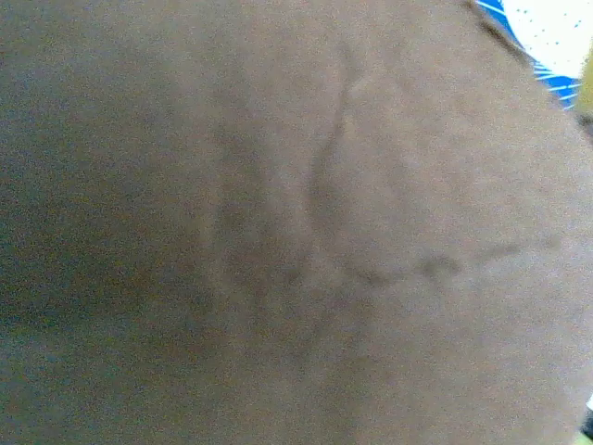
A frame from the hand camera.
In camera coordinates, the point at (506, 19) has a depth of 13.1 inches.
The camera is separated from the point at (563, 36) by 12.6 inches.
In camera coordinates, the point at (537, 48) has a depth of 12.9 inches.
